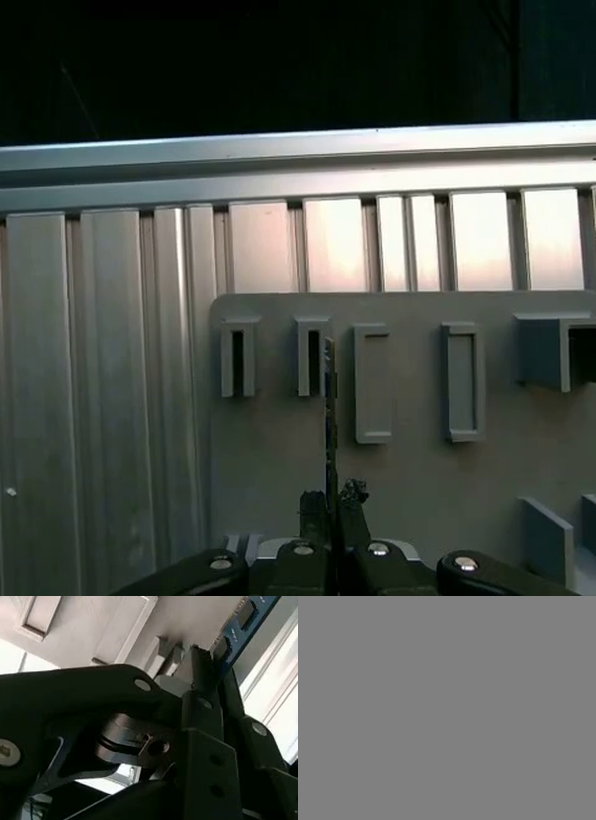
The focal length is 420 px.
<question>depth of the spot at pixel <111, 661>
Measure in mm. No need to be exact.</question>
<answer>251</answer>
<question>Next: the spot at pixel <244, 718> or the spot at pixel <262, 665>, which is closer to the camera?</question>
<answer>spot at pixel <244, 718></answer>
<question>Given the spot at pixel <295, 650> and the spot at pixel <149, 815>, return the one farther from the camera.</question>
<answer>spot at pixel <295, 650></answer>
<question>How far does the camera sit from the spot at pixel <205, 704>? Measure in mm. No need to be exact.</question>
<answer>126</answer>
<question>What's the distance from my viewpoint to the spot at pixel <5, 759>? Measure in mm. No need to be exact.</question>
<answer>77</answer>
